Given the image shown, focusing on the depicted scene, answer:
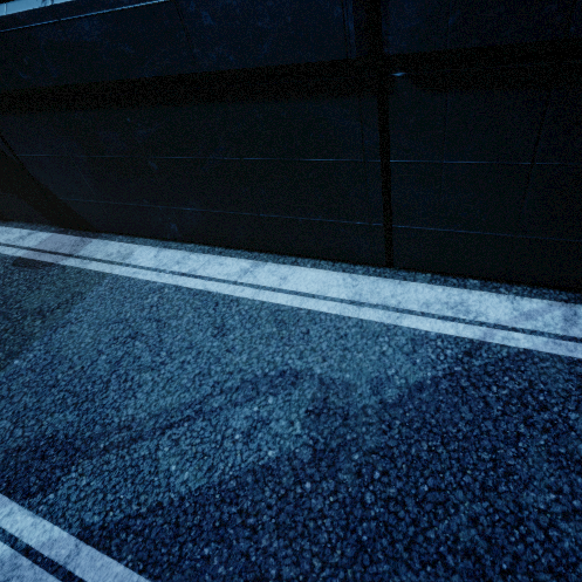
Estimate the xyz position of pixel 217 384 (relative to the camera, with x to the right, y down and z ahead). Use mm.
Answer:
(-741, 970, 3885)

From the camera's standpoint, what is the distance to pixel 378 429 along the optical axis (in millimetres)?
3139

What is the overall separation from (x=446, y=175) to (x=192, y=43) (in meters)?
2.62

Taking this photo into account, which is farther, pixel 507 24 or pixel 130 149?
pixel 130 149

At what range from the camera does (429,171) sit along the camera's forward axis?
356 centimetres

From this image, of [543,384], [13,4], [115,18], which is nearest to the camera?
[543,384]

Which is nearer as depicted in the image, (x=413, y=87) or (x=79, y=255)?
(x=413, y=87)

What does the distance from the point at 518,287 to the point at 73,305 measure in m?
5.74

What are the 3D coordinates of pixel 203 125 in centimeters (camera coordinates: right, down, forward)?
(-97, -185, 438)

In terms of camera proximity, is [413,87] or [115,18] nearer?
[413,87]

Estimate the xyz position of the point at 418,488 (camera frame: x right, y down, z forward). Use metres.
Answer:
(0.97, 1.50, 2.72)

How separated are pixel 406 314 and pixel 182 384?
251 centimetres

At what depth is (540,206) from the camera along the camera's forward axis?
3.31m

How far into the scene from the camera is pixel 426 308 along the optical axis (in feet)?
13.2

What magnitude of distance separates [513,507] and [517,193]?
8.58 ft

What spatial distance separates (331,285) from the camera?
15.2ft

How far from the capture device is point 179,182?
16.9ft

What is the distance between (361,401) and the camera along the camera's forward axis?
11.1 ft

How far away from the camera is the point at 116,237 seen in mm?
6713

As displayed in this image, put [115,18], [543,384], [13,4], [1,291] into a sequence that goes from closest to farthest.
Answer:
[543,384]
[115,18]
[13,4]
[1,291]

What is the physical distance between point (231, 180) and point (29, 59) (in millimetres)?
2536

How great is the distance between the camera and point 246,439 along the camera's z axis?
3355 mm

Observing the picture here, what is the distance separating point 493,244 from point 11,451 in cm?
526
